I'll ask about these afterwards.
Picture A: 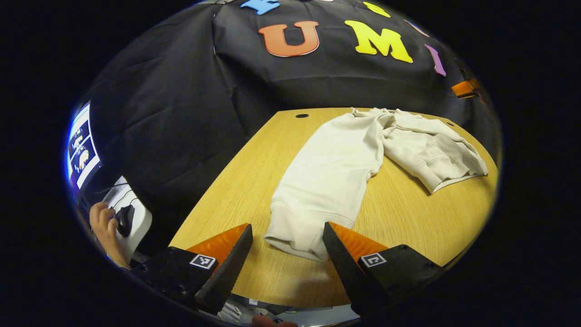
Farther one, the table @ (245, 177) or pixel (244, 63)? pixel (244, 63)
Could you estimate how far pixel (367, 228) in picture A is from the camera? 5.4 inches
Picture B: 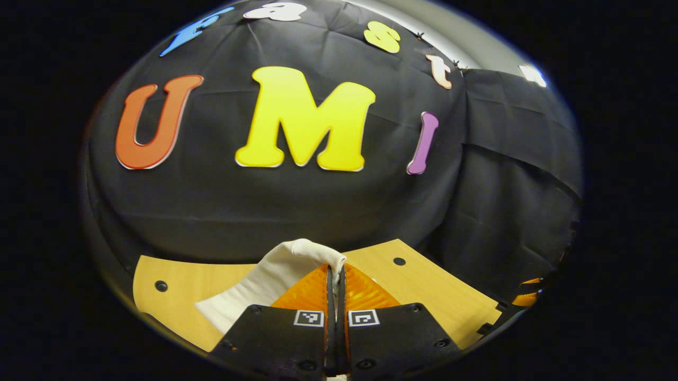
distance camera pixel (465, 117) 25.1 inches
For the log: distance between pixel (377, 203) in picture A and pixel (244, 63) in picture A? 31.1 inches
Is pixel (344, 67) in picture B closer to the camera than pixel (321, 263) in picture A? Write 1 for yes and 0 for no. 0
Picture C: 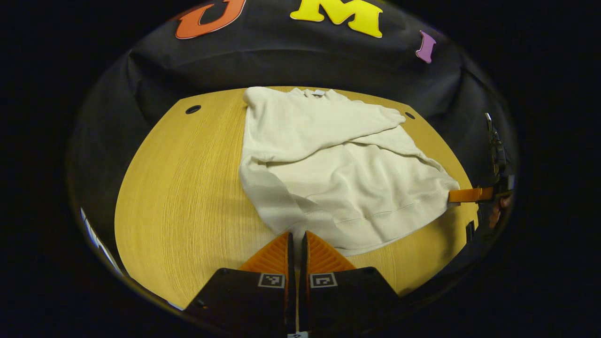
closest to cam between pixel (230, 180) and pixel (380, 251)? pixel (380, 251)
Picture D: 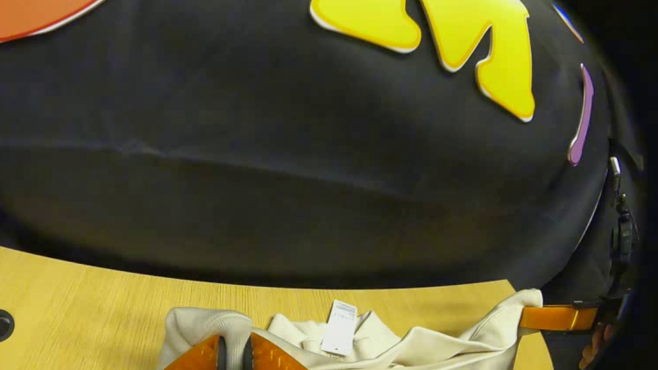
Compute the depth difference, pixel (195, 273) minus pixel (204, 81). 3.2 inches
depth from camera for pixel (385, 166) 12.3 inches
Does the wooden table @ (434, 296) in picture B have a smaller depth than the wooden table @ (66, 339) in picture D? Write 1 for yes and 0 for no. 0
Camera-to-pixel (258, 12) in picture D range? 8.0 inches
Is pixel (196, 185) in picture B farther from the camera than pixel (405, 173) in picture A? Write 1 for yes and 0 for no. 1
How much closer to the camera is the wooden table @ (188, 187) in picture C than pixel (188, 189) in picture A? 16.0 inches
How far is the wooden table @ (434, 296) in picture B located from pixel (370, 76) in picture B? 30.7 inches
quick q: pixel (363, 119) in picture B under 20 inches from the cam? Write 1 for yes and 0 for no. 1
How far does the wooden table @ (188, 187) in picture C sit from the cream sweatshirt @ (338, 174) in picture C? 8.4 inches
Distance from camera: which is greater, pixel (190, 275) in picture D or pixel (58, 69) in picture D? pixel (190, 275) in picture D
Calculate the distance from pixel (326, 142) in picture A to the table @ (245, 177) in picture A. 7.3 inches
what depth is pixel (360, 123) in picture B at 16.8 inches
